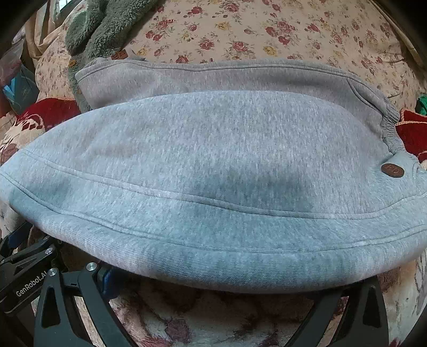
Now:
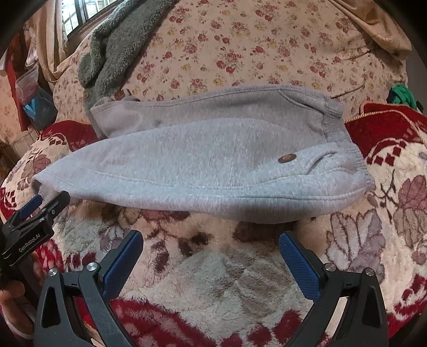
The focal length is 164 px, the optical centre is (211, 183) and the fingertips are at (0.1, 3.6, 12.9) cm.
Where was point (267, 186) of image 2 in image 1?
[400, 213]
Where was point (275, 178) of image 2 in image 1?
[398, 199]
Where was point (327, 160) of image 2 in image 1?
[422, 178]
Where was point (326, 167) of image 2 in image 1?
[425, 187]
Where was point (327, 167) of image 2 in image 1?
[425, 188]
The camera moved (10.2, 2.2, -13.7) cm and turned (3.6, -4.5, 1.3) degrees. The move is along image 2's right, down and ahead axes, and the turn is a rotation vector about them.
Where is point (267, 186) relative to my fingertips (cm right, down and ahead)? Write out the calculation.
Same point in image 1: (400, 213)
Lens distortion: too large to triangulate
Depth ≈ 18.0 cm
Right of the camera ≈ 6.5 cm
Down from the camera ≈ 0.3 cm
From the fingertips = (right, down, depth) - fingertips = (6.5, 0.3, 18.0) - (0.1, 3.6, 12.9) = (6.4, -3.3, 5.1) cm
Between the fingers? no
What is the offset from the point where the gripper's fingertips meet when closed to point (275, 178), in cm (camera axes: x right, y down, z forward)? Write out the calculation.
Same point in image 1: (398, 199)
Lens distortion: too large to triangulate
Depth ≈ 19.4 cm
Right of the camera ≈ 8.0 cm
Down from the camera ≈ -0.7 cm
From the fingertips = (right, down, depth) - fingertips = (8.0, -0.7, 19.4) - (0.1, 3.6, 12.9) = (7.9, -4.3, 6.5) cm
Between the fingers? no
